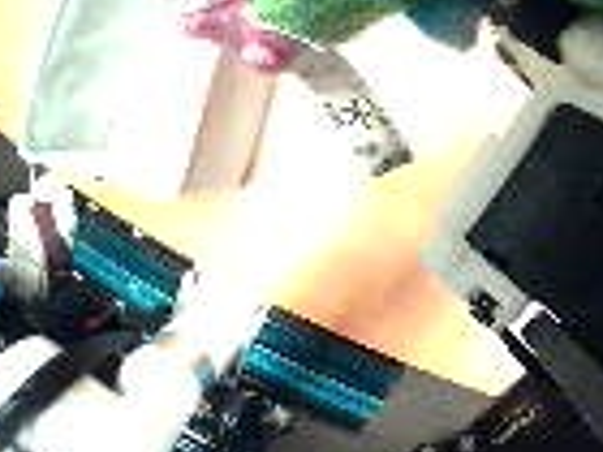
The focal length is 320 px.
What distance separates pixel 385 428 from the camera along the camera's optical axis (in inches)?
51.05

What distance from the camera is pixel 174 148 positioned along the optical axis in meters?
0.43

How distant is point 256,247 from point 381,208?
175mm

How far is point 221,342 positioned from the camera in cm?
41.3

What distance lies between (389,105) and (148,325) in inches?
20.51

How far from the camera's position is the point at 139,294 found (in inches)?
21.01

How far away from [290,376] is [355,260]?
0.24 meters

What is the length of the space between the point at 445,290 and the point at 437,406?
1177 mm

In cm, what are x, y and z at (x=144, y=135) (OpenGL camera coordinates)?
(-22.8, 12.8, -43.7)

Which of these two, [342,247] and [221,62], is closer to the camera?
[221,62]

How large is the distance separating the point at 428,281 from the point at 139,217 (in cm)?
42.6

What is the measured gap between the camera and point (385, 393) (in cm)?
48.2

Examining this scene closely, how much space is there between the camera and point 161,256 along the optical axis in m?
0.52

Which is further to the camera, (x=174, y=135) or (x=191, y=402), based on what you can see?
(x=174, y=135)

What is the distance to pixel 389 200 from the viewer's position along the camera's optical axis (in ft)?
1.31

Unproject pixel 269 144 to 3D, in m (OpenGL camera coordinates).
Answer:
(-0.044, 0.107, -0.418)

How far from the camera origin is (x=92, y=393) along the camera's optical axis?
0.26 metres

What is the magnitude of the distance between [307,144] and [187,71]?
20.1 cm

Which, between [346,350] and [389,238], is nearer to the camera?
[389,238]

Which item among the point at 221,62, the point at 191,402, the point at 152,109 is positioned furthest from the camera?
the point at 152,109

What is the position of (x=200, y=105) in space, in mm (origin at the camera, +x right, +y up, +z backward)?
(-86, 100, -259)

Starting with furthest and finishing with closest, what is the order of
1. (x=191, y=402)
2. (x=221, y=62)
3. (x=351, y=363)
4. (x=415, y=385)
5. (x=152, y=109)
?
(x=415, y=385) > (x=351, y=363) > (x=152, y=109) > (x=191, y=402) > (x=221, y=62)

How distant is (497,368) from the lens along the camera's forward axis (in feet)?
1.32
